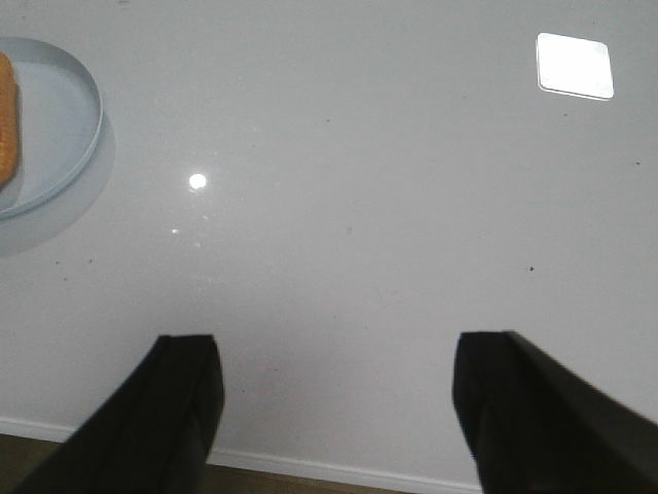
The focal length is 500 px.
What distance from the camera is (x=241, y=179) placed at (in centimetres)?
42.3

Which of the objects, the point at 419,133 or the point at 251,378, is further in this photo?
the point at 419,133

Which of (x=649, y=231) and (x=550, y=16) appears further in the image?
(x=550, y=16)

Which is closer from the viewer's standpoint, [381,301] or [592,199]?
[381,301]

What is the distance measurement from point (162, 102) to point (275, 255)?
181 millimetres

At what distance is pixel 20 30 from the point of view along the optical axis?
48.0cm

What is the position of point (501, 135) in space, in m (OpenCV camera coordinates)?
(0.161, -0.092, 0.467)

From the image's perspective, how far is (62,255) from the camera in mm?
380

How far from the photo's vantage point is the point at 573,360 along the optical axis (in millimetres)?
374

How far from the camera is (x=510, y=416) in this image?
0.281 ft

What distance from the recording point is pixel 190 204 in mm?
409

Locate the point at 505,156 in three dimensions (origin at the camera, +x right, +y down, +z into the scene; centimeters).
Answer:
(16.1, -7.0, 45.6)

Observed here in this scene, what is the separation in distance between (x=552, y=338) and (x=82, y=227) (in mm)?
366

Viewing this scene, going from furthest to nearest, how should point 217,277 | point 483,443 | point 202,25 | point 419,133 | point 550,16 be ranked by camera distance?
point 550,16
point 202,25
point 419,133
point 217,277
point 483,443

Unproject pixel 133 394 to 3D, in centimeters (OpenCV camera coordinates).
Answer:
(-3.3, 2.7, 8.7)

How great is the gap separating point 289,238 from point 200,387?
309 millimetres

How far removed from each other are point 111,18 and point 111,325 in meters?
0.311

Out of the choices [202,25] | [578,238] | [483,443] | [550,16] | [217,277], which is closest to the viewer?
[483,443]

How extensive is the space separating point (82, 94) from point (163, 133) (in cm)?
8.4

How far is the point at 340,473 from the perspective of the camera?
12.84 inches

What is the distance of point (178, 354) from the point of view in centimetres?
9.9

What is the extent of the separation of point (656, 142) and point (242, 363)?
1.402 feet

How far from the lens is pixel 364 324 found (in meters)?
0.373
